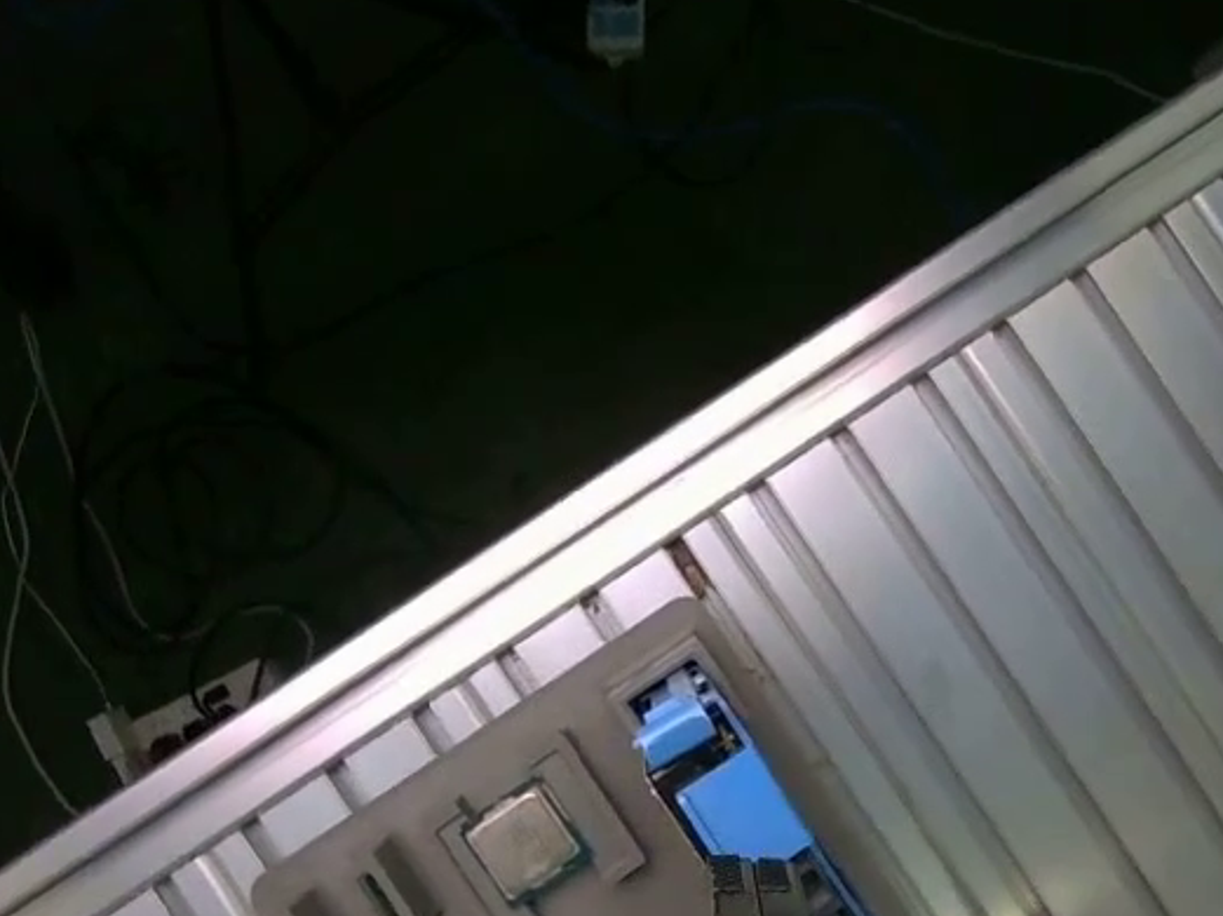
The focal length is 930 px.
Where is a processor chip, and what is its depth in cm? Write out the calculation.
Pixel: (522, 839)
Opposite edges: (498, 805), (549, 881)
Apparent size = sqrt((549 - 498)**2 + (881 - 805)**2) = 92 px
Real size ~ 3.4 cm
Distance = focal length * real size / apparent size = 930 * 3.4 / 92 = 34.4 cm
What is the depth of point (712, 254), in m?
1.20
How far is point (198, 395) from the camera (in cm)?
118.1
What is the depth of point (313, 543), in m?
1.18
